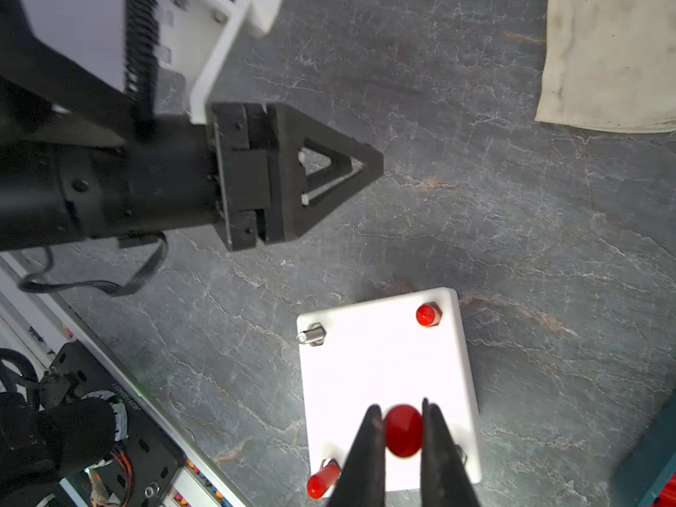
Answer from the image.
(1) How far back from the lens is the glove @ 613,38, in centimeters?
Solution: Around 27.2 centimeters.
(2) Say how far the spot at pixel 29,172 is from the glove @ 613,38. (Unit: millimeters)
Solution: Estimated: 419 millimeters.
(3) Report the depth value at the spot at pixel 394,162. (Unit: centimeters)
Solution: That's 35.2 centimeters.
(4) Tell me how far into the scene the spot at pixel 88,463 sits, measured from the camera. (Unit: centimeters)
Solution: 39.3 centimeters.
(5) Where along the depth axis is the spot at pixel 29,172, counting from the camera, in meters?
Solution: I'd estimate 0.145 meters.
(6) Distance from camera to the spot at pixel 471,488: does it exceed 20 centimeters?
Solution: Nope.
